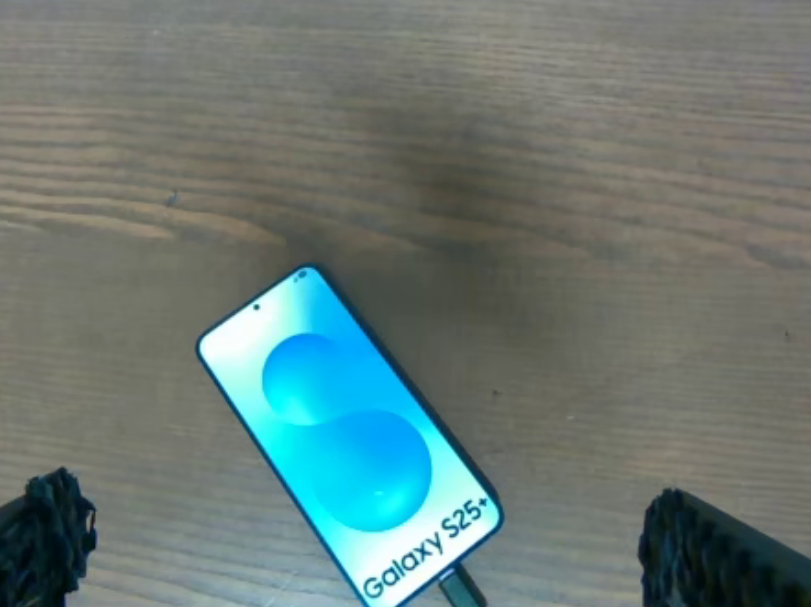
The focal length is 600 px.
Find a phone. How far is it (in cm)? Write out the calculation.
Location: (382, 479)
Endpoints: (253, 297), (444, 569)
Span in the image = √((444 - 253)² + (569 - 297)²) = 332 px
True span ≈ 15.4 cm
Depth = focal length × true span / span in the image = 600 × 15.4 / 332 = 27.8 cm
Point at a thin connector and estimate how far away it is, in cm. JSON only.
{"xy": [459, 587], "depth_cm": 26.2}
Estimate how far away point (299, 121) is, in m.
0.34
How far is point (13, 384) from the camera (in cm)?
30.1
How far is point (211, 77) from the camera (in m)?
0.35
